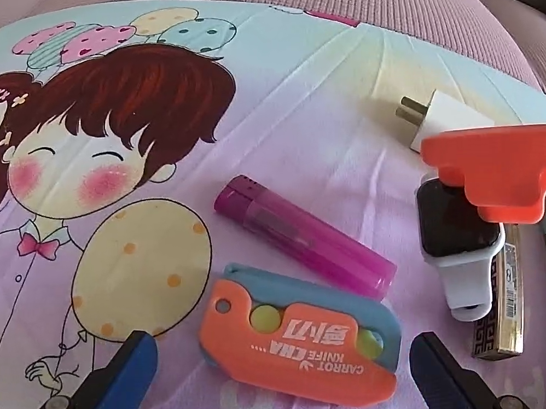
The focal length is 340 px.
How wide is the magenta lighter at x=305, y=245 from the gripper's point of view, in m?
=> Roughly 0.020 meters
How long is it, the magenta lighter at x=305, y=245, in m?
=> Roughly 0.081 meters
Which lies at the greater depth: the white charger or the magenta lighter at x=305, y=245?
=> The white charger
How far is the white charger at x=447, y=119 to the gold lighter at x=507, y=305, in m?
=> Roughly 0.102 meters
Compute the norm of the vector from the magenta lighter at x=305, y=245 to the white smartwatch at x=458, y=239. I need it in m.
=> Roughly 0.060 meters
